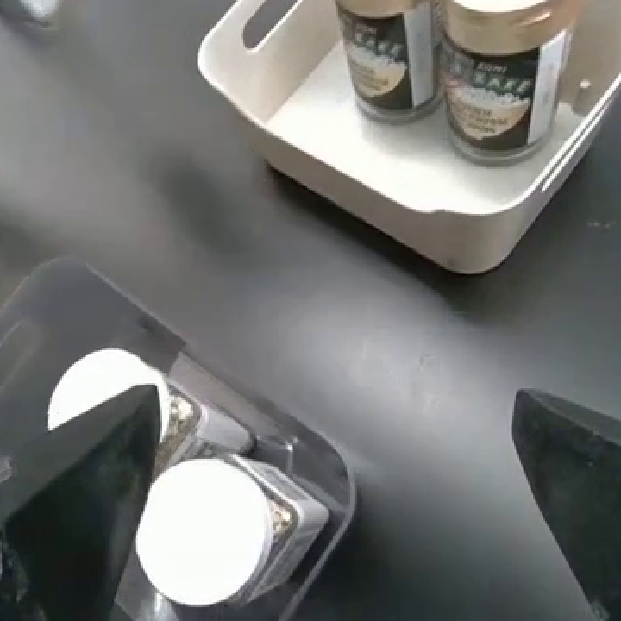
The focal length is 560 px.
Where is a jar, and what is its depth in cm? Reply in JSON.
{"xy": [508, 35], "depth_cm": 23.1}
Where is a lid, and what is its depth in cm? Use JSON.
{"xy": [204, 528], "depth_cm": 18.1}
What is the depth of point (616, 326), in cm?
27.4
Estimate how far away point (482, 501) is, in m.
0.261
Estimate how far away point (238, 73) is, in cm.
32.9
